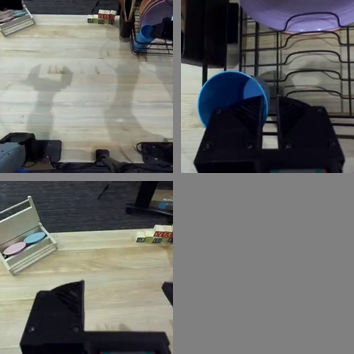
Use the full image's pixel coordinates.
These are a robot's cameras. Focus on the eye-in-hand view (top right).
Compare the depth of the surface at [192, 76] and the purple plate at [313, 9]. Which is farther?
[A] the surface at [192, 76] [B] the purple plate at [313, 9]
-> [A] the surface at [192, 76]
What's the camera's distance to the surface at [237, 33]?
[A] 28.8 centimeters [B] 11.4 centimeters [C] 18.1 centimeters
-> [A] 28.8 centimeters
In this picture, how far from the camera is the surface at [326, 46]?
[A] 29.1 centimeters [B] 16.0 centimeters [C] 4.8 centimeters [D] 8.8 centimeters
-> [A] 29.1 centimeters
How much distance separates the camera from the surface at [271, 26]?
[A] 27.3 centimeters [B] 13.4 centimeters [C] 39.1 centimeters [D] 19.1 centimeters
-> [A] 27.3 centimeters
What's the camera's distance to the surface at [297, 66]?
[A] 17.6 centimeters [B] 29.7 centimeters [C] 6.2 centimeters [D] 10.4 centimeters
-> [B] 29.7 centimeters
